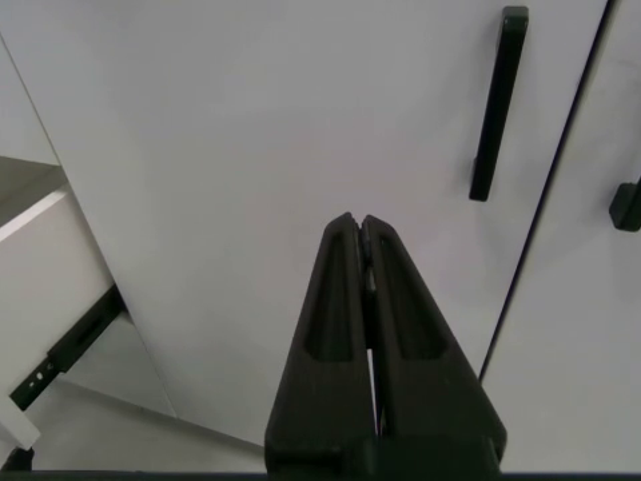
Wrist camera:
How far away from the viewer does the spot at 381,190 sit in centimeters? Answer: 26.6
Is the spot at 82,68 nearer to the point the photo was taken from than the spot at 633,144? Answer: no
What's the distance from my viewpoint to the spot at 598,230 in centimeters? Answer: 23.4
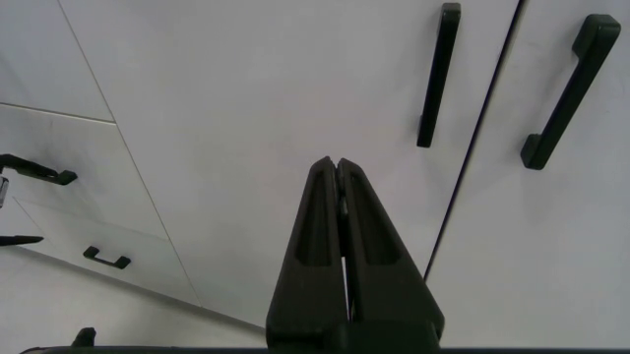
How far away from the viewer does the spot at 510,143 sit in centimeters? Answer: 22.6
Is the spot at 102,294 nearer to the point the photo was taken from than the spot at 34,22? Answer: no
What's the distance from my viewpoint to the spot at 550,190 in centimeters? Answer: 23.6
